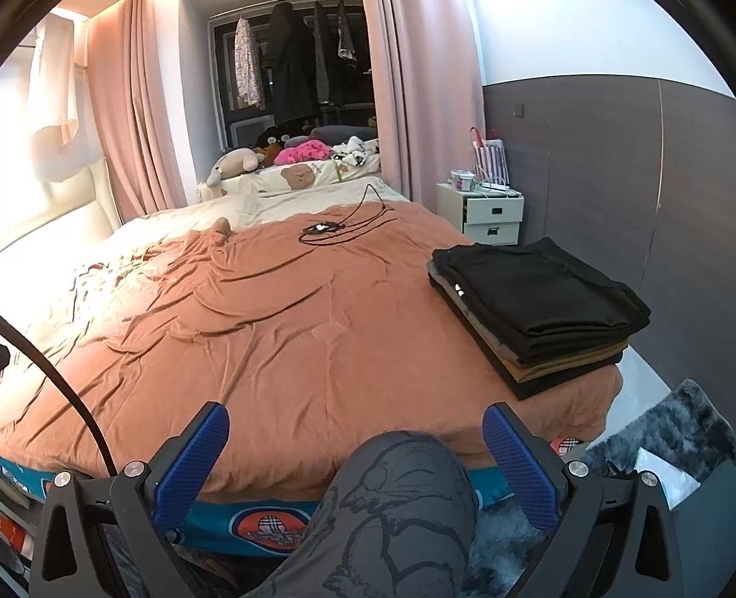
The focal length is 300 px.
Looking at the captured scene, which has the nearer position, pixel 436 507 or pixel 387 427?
pixel 436 507

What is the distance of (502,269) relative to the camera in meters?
0.391

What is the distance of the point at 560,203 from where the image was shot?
107.5cm

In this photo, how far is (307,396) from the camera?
1.059 ft

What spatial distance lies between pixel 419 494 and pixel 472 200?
49.75 inches

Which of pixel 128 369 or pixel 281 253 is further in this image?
pixel 281 253

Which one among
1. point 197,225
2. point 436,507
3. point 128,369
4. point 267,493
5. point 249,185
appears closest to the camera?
point 436,507

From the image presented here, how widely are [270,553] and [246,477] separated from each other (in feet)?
0.745

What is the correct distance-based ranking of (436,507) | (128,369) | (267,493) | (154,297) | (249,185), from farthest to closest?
(249,185) > (154,297) > (128,369) > (267,493) > (436,507)

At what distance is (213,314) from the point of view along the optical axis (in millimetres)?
475

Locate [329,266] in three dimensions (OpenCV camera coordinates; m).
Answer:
(-0.075, -0.064, 0.597)

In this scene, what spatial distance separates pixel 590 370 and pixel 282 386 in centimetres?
39.9

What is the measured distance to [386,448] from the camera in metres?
0.212

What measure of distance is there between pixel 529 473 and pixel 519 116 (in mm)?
1535

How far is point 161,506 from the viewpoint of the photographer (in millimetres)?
54

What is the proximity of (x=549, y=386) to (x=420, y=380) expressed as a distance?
158mm

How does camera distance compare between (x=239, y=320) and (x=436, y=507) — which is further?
(x=239, y=320)

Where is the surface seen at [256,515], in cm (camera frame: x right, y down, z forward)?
(-13.8, 26.9, 29.1)

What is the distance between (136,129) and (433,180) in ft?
4.814

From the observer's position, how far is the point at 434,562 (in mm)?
132

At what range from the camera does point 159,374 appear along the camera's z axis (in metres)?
0.351

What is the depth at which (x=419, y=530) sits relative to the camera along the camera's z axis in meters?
0.149

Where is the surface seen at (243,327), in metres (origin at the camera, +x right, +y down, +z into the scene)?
(-0.189, 0.042, 0.437)
